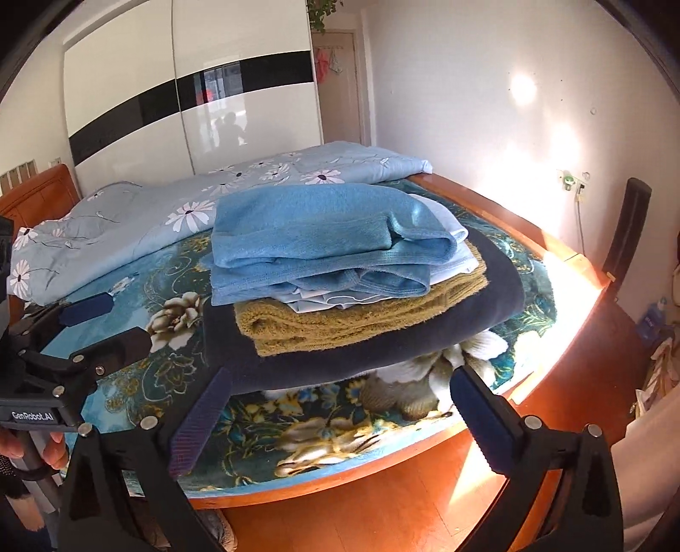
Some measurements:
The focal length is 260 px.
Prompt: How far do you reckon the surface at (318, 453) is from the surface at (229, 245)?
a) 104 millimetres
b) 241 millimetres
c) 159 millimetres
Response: b)

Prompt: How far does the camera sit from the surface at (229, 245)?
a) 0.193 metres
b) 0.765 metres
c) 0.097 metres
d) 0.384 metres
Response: a)

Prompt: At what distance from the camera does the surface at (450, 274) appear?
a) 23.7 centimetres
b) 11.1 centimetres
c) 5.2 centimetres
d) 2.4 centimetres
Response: a)

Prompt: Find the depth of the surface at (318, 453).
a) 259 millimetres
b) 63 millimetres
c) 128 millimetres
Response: a)

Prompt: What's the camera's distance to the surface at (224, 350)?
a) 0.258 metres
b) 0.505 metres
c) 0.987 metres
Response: a)

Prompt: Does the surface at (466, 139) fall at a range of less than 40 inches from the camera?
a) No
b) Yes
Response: a)

